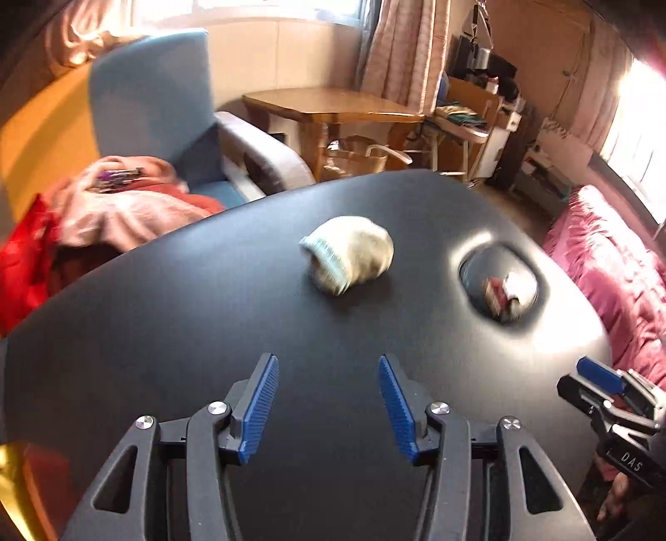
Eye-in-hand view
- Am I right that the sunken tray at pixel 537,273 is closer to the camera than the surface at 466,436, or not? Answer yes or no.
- no
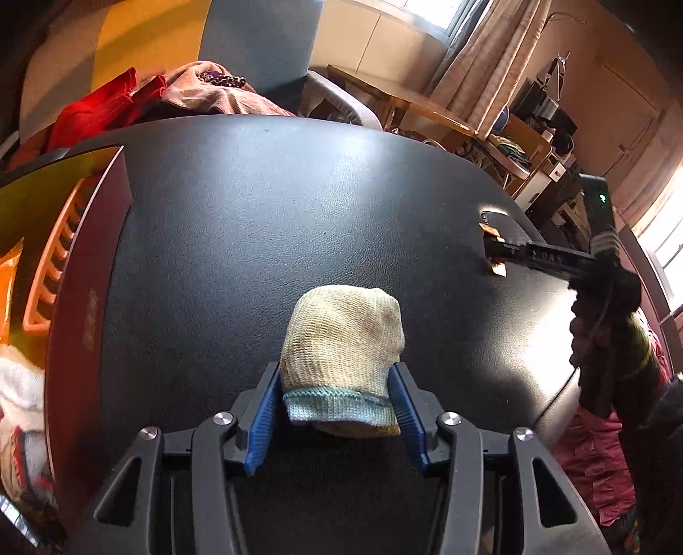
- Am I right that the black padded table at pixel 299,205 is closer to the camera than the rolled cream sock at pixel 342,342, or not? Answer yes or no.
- no
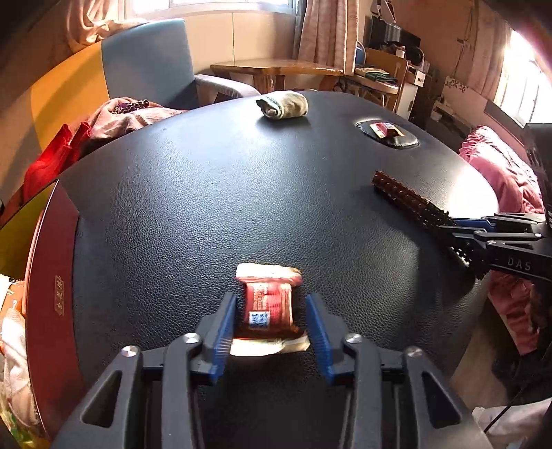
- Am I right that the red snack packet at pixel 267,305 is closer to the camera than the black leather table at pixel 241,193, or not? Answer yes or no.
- yes
